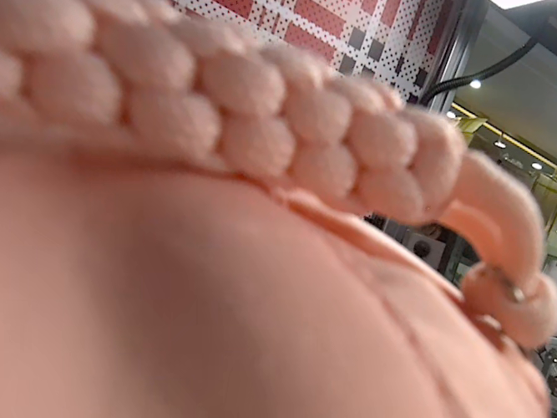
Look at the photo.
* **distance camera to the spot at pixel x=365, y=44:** 30 in.
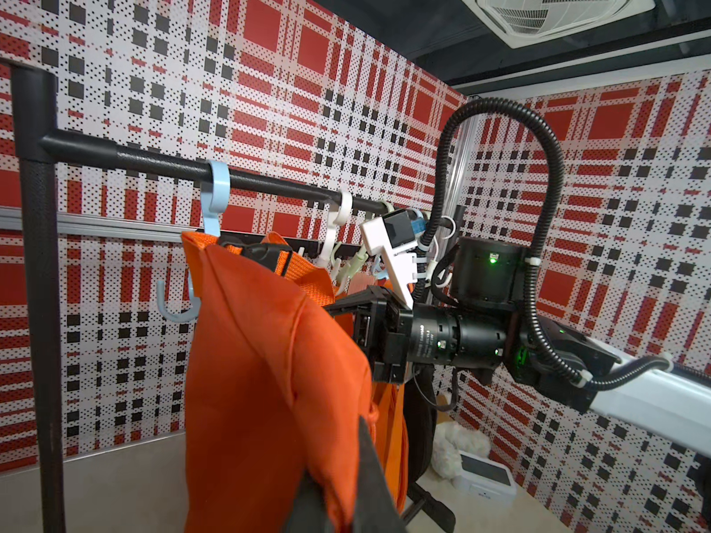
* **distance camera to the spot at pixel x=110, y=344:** 23 in.
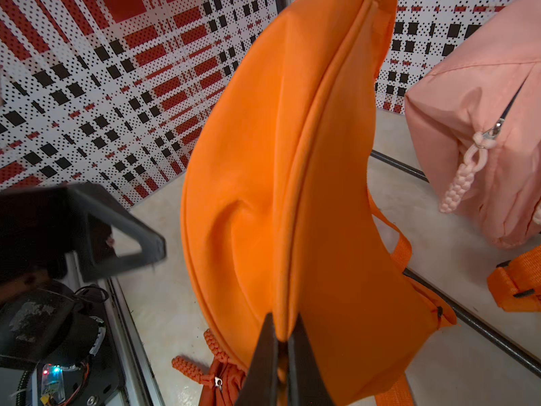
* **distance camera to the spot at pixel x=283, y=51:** 3 in.
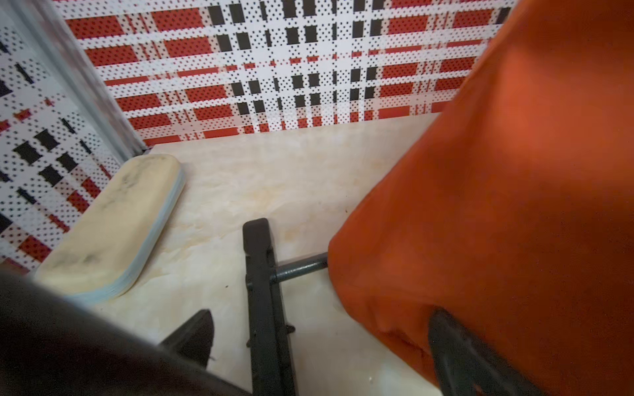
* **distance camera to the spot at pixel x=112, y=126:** 15 in.
